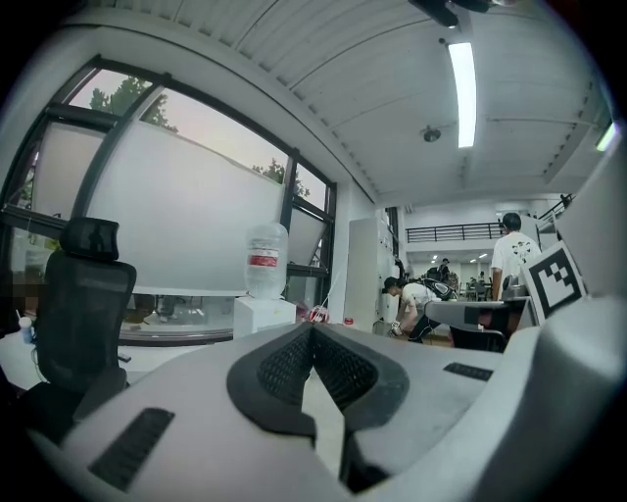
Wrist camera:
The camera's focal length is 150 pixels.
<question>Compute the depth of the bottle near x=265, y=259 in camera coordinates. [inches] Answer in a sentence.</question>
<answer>In camera coordinates, the bottle near x=265, y=259 has a depth of 32.1 in.</answer>
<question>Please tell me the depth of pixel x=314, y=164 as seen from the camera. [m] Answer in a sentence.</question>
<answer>From the lens, pixel x=314, y=164 is about 1.995 m away.</answer>
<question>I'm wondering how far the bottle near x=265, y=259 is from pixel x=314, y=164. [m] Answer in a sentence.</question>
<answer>The Euclidean distance from pixel x=314, y=164 to the bottle near x=265, y=259 measures 1.802 m.</answer>
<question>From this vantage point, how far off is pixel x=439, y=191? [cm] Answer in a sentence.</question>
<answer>In this image, the depth of pixel x=439, y=191 is roughly 225.7 cm.</answer>
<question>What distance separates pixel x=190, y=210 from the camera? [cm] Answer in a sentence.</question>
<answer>The z-distance from the camera to pixel x=190, y=210 is 93.3 cm.</answer>
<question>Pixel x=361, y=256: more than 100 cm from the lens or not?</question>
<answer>yes</answer>
